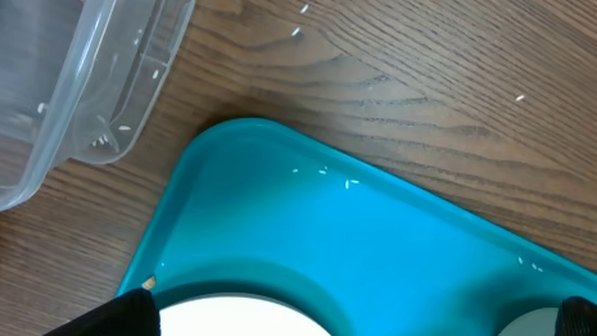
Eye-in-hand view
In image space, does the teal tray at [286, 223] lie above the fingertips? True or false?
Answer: True.
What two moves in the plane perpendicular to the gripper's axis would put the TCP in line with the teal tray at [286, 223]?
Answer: 49 millimetres left, 90 millimetres down.
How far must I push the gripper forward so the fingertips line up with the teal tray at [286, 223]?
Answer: ~169 millimetres.
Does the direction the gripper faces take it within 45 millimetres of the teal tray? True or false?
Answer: False.
